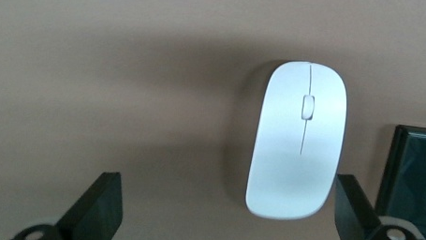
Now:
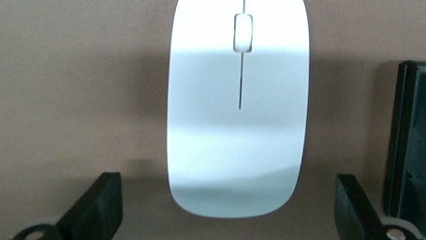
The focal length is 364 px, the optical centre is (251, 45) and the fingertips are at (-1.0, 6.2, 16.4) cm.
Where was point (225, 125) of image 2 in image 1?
[289, 164]
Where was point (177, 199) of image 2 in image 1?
[249, 205]
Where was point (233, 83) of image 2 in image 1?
[298, 139]
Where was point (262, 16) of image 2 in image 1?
[320, 97]
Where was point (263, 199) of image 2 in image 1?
[303, 207]
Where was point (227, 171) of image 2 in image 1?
[284, 190]
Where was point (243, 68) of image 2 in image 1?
[306, 130]
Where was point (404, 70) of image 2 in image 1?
[399, 132]
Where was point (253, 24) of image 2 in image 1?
[314, 102]
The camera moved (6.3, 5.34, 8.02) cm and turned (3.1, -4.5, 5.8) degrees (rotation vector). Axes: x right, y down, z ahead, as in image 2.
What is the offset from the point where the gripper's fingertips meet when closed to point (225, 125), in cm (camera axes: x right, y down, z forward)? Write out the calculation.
Same point in image 1: (289, 164)
Lens distortion: small
Corrected for the turn = (289, 164) rotated by (-3.1, 4.5, -5.8) degrees = (332, 182)
Parallax in x = 332 - 225 = 107 px
Pixels from centre = 332 - 251 = 81 px
Depth = (focal length * move right - pixels from centre * move ahead) / parallax = (364 * 6.3 - 81 * 8.02) / 107 = (2293.2 - 649.62) / 107 = 1643.58 / 107 = 15.4 cm
Right of the camera = (x - centre x) * depth / focal length = (225 - 251) * 15.4 / 364 = -1.1 cm
Down from the camera = (y - centre y) * depth / focal length = (125 - 45) * 15.4 / 364 = 3.4 cm
Offset = (right, down, depth) - fingertips = (-1.1, 3.4, 15.4) - (-1.0, 6.2, 16.4) = (-0.1, -2.8, -1.0) cm
Between the fingers? no
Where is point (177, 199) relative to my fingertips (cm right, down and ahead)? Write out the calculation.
Same point in image 1: (249, 205)
Lens distortion: small
Corrected for the turn = (249, 205) rotated by (-3.1, 4.5, -5.8) degrees = (296, 228)
Parallax in x = 296 - 177 = 119 px
Pixels from centre = 296 - 251 = 45 px
Depth = (focal length * move right - pixels from centre * move ahead) / parallax = (364 * 6.3 - 45 * 8.02) / 119 = (2293.2 - 360.9) / 119 = 1932.3 / 119 = 16.2 cm
Right of the camera = (x - centre x) * depth / focal length = (177 - 251) * 16.2 / 364 = -3.3 cm
Down from the camera = (y - centre y) * depth / focal length = (199 - 45) * 16.2 / 364 = 6.9 cm
Offset = (right, down, depth) - fingertips = (-3.3, 6.9, 16.2) - (-1.0, 6.2, 16.4) = (-2.3, 0.7, -0.2) cm
Between the fingers? maybe
